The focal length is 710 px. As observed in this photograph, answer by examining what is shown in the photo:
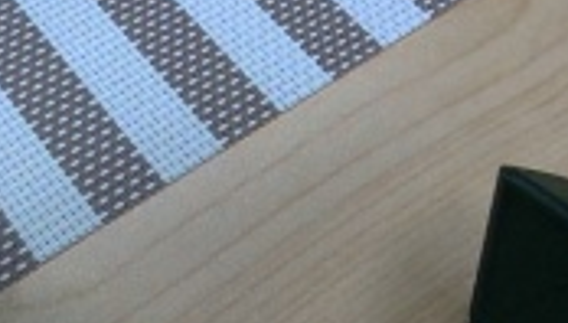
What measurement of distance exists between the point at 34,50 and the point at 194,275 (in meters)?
0.048

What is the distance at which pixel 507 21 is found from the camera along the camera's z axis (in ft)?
0.446

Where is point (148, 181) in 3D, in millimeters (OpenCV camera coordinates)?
(-21, 3, 108)

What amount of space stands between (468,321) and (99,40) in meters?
0.074

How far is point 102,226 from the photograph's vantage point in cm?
10.3

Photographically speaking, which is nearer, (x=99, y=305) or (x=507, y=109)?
(x=99, y=305)

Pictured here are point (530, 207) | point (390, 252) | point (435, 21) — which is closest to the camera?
point (530, 207)

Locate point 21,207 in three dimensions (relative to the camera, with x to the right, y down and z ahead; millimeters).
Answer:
(-40, 7, 103)

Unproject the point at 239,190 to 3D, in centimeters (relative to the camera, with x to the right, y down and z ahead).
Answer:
(-0.7, 0.5, 11.0)

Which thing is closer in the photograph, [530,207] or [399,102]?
[530,207]

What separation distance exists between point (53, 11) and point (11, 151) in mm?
29

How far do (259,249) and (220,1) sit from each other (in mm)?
48

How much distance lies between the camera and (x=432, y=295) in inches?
4.21

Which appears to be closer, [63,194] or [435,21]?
[63,194]

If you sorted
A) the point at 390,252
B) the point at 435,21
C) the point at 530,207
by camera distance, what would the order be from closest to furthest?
the point at 530,207
the point at 390,252
the point at 435,21

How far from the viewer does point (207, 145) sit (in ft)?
0.372

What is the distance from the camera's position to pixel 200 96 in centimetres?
11.8

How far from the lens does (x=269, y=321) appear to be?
101 millimetres

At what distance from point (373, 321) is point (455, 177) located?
2.8cm

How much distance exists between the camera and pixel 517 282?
0.090 meters

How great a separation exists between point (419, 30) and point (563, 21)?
0.026 metres

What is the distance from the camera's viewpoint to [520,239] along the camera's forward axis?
89 mm

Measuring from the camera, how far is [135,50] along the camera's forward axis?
4.74 inches
